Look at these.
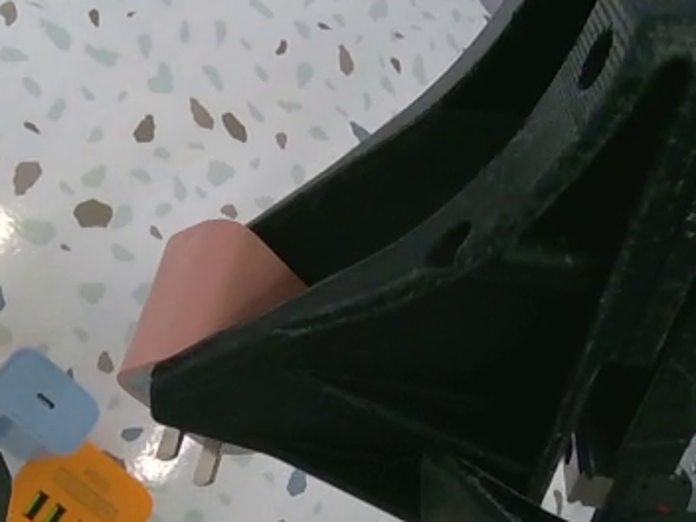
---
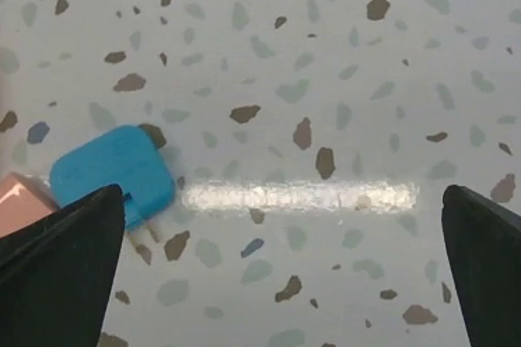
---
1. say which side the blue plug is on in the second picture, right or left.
left
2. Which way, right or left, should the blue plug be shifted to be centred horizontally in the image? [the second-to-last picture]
right
